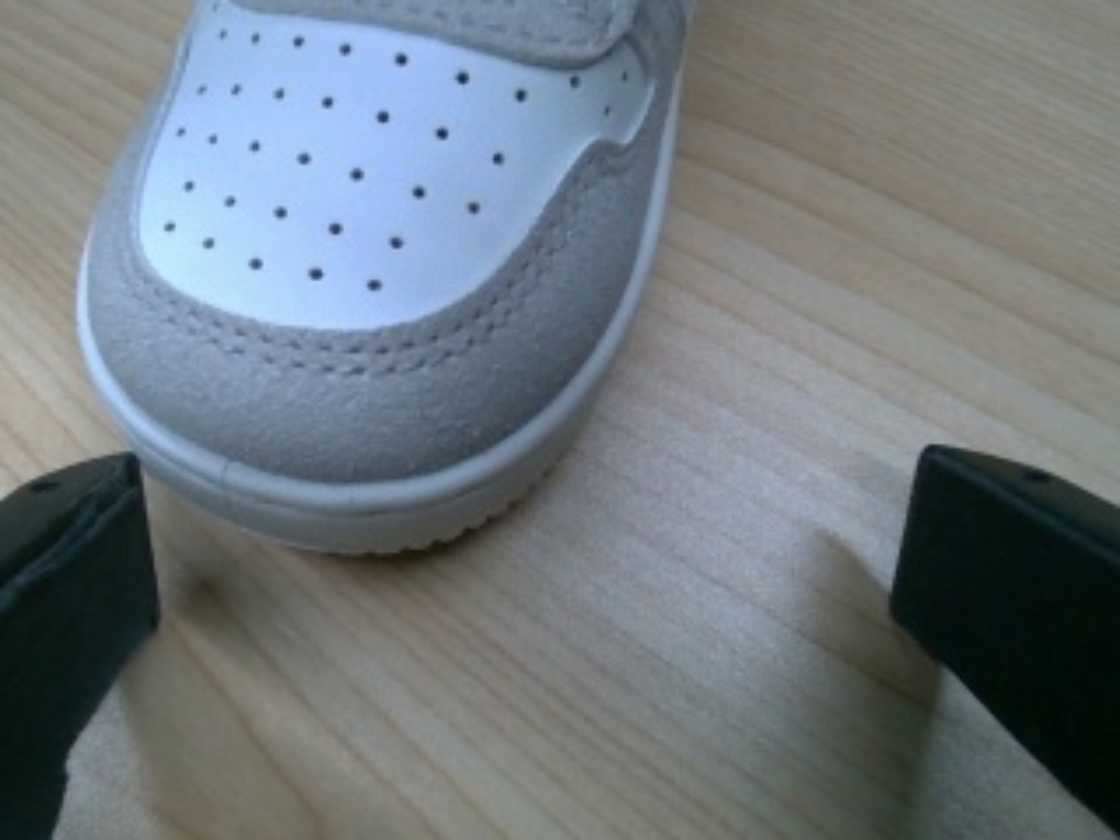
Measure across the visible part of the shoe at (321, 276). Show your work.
Actual size ~ 7.2 cm
Edge pixels: (82, 276), (649, 276)
Apparent size = 649 - 82 = 567 px
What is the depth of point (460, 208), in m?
0.085
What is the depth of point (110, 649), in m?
0.075
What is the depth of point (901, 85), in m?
0.146
